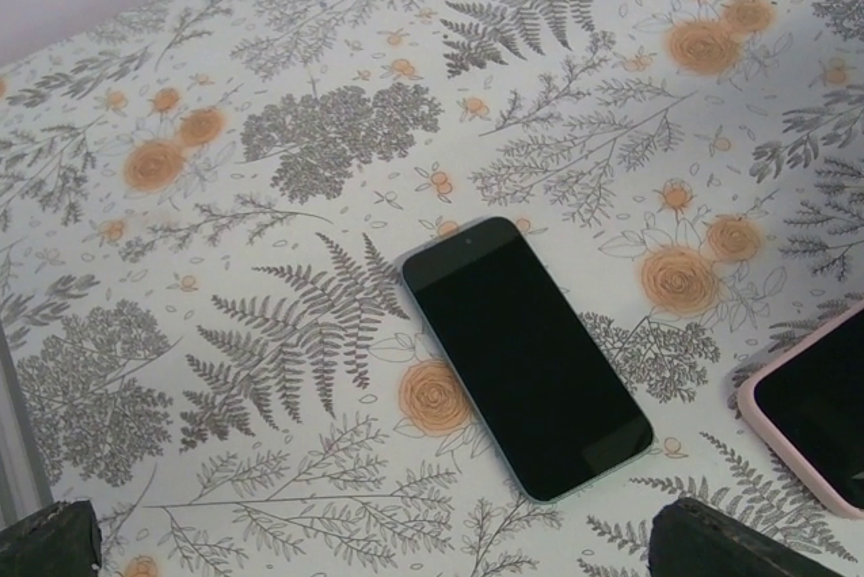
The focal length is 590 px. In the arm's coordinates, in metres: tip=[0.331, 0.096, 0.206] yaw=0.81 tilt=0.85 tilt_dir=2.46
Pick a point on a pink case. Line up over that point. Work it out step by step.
Pink case: pixel (756, 420)
Spot straight below the gripper: (417, 566)
Error right in the image ≈ 0.165 m
Error up in the image ≈ 0.062 m
Image right, in the arm's axes = (cos(yaw), sin(yaw)) = (cos(0.81), sin(0.81)) = (0.689, 0.724)
Image up, in the arm's axes = (-sin(yaw), cos(yaw)) = (-0.724, 0.689)
Move = error right · image right + error up · image up = 0.165 · (0.689, 0.724) + 0.062 · (-0.724, 0.689) = (0.069, 0.162) m
New position = tip + move = (0.331, 0.096) + (0.069, 0.162) = (0.400, 0.258) m
Length of the move = √(0.069² + 0.162²) = 0.176 m
Lined up before the move (within 0.02 m)? 0.176 ≥ 0.02, so no
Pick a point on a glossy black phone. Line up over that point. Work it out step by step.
Glossy black phone: pixel (564, 420)
Spot straight below the gripper: (417, 566)
Error right in the image ≈ 0.076 m
Error up in the image ≈ 0.065 m
Image right, in the arm's axes = (cos(yaw), sin(yaw)) = (cos(0.81), sin(0.81)) = (0.689, 0.724)
Image up, in the arm's axes = (-sin(yaw), cos(yaw)) = (-0.724, 0.689)
Move = error right · image right + error up · image up = 0.076 · (0.689, 0.724) + 0.065 · (-0.724, 0.689) = (0.005, 0.100) m
New position = tip + move = (0.331, 0.096) + (0.005, 0.100) = (0.336, 0.196) m
Length of the move = √(0.005² + 0.100²) = 0.100 m
Lined up before the move (within 0.02 m)? 0.100 ≥ 0.02, so no
